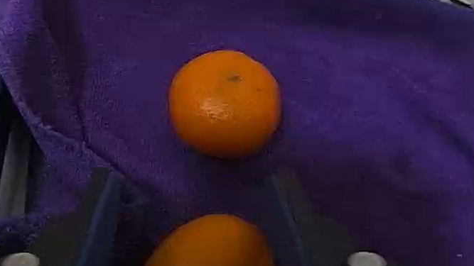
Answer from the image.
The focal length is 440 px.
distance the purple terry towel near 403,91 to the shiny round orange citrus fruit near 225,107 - 12.8 centimeters.
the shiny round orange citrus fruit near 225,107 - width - 4.1 centimeters.
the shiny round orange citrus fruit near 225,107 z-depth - 15.1 centimeters.
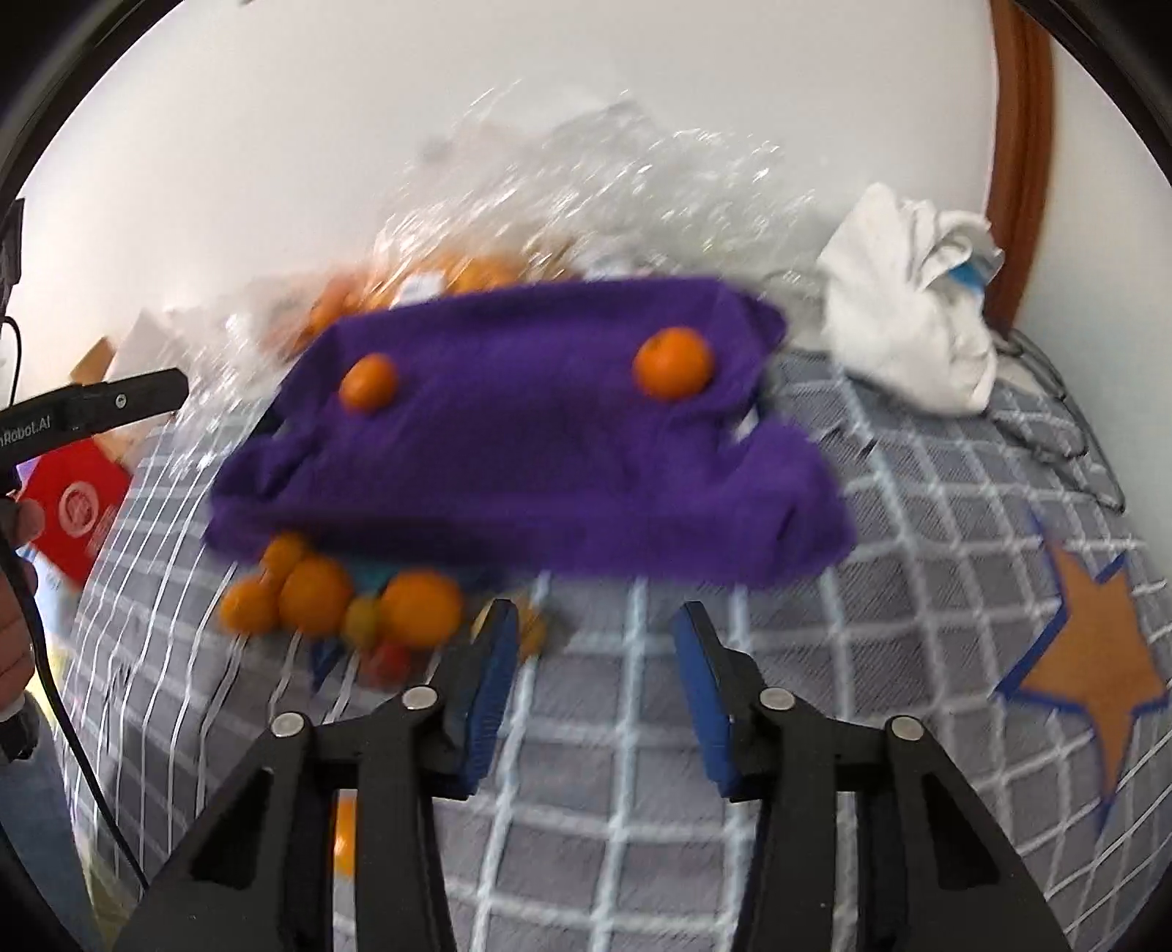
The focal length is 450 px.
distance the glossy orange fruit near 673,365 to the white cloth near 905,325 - 14.6 centimeters.
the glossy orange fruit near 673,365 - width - 4.6 centimeters.
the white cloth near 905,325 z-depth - 20.4 centimeters.
